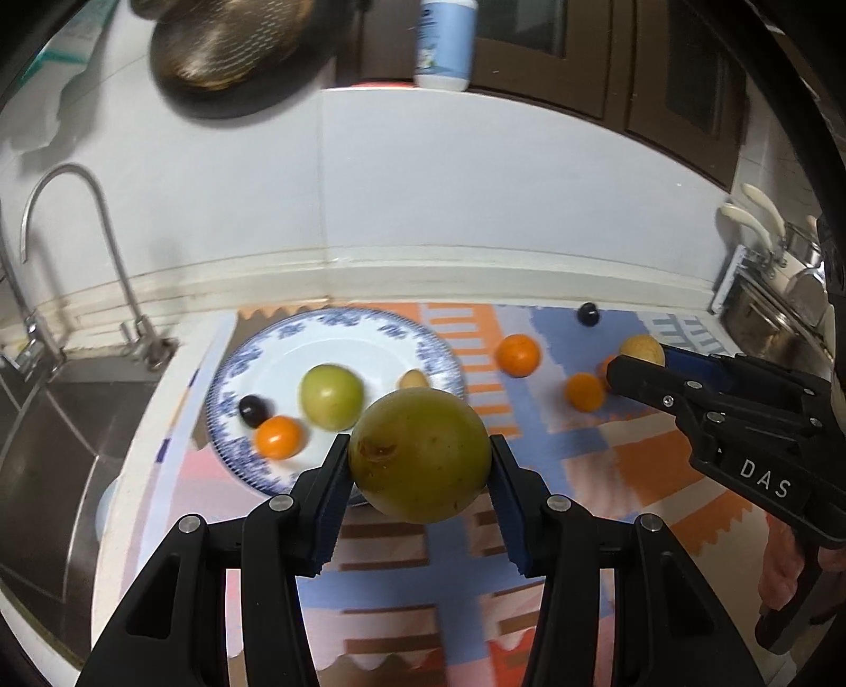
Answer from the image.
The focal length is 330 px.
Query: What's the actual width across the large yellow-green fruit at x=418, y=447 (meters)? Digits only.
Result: 0.04
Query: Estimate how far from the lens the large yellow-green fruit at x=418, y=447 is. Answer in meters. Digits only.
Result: 0.09
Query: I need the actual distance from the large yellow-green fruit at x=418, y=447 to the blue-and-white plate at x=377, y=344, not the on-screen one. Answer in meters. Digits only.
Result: 0.22
